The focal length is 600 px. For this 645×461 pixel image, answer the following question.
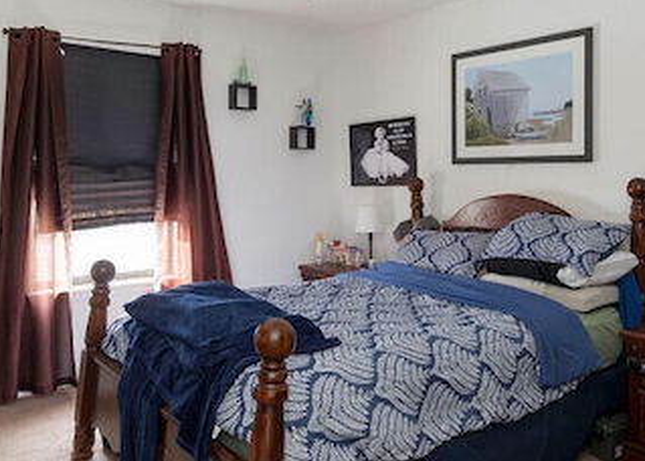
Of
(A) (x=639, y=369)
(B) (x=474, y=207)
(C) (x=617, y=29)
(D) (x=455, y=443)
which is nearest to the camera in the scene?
(D) (x=455, y=443)

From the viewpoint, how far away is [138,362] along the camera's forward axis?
2.40m

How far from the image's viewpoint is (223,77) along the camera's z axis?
170 inches

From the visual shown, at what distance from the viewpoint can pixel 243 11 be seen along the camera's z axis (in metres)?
4.31

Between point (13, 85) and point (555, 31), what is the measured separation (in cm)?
319

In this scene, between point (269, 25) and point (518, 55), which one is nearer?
point (518, 55)

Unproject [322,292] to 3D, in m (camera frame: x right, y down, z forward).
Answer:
(0.00, 0.31, 3.13)

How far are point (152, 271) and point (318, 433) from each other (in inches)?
104

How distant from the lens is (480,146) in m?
3.94

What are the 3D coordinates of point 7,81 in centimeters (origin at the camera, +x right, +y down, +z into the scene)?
(-186, -88, 345)

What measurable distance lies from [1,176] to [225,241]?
152cm

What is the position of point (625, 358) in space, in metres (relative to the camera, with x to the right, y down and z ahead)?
(1.42, 0.60, 2.89)

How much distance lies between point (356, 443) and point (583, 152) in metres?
2.33

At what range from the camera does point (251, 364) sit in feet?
6.50

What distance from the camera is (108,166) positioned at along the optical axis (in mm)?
3863

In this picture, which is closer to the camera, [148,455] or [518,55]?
[148,455]

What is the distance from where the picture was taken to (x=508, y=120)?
376cm

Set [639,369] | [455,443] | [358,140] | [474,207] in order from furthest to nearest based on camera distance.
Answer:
[358,140] > [474,207] > [639,369] > [455,443]

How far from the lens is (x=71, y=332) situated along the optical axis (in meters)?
3.72

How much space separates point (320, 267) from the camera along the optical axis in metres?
4.36

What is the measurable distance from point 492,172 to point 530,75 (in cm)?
66

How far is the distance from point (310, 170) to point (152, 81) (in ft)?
4.82

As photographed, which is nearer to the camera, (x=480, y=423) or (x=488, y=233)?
(x=480, y=423)
